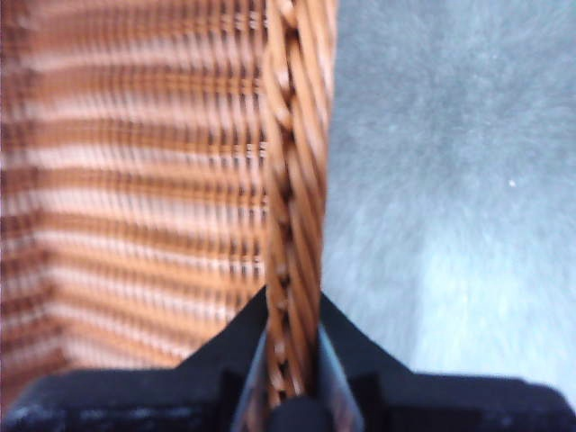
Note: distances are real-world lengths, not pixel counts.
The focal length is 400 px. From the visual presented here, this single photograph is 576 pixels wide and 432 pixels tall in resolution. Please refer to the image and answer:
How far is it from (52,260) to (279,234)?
0.519 ft

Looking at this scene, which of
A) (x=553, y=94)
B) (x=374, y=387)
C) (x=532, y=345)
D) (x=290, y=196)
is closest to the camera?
(x=374, y=387)

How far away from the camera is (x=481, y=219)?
15.1 cm

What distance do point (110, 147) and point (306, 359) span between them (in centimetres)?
13.2

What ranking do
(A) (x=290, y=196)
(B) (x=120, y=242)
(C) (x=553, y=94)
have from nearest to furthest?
(A) (x=290, y=196) → (C) (x=553, y=94) → (B) (x=120, y=242)

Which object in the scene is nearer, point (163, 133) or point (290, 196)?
point (290, 196)

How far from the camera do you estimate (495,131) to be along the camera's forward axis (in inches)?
5.62

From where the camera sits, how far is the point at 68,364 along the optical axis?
0.209 metres

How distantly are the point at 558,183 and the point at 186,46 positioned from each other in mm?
144

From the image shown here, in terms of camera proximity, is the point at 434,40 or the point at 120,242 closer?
the point at 434,40

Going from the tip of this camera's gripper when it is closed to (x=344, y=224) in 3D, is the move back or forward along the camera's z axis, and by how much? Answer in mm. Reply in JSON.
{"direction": "forward", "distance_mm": 33}

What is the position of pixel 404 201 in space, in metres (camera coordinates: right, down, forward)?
(0.042, -0.005, 0.157)

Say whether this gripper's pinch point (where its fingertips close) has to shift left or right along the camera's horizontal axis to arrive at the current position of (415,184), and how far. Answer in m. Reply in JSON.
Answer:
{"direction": "right", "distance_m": 0.046}

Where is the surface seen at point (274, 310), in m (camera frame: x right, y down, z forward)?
(-0.005, 0.023, 0.097)

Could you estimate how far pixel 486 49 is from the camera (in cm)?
13.7

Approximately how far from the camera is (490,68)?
0.138 metres

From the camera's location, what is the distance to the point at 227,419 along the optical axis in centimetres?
6.0

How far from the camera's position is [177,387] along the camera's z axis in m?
0.062

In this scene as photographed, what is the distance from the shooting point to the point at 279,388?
0.325ft

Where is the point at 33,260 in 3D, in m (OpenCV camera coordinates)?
(-0.127, 0.022, 0.199)

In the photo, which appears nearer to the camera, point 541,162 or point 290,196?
point 290,196

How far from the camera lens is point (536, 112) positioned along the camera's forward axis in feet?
0.451

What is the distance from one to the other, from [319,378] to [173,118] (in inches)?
4.64

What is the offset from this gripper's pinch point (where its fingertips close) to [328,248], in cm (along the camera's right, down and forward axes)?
(1.4, -1.2, 3.7)

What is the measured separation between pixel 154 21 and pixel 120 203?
0.077 metres

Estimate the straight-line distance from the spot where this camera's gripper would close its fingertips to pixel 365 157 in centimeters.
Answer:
6.0

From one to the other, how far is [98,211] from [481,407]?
0.174m
